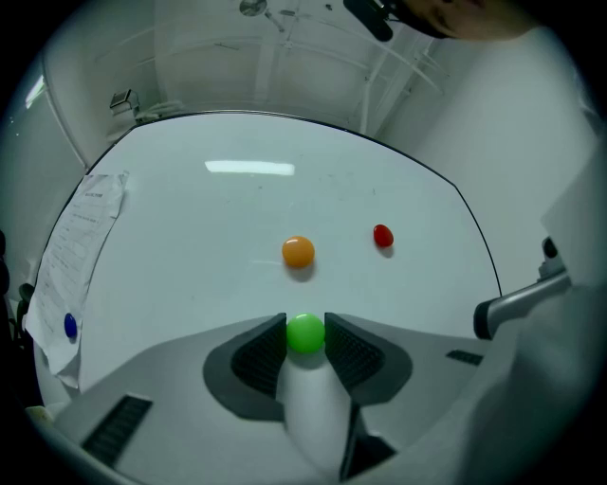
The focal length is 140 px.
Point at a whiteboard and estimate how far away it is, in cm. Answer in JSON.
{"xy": [237, 217], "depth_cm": 13.4}
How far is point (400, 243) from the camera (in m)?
0.167
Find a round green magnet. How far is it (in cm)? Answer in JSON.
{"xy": [306, 332], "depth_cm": 9.8}
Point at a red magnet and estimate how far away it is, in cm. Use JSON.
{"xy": [382, 235], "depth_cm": 15.4}
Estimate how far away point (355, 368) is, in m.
0.062
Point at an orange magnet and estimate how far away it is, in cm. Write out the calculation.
Location: (298, 252)
Edge pixels: (282, 251), (314, 251)
Size in pixels = 314 − 282 = 32 px
True size ≈ 2.8 cm
Distance from the camera = focal length × true size ÷ size in pixels = 140 × 2.8 ÷ 32 = 12.2 cm
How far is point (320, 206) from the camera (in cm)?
16.3
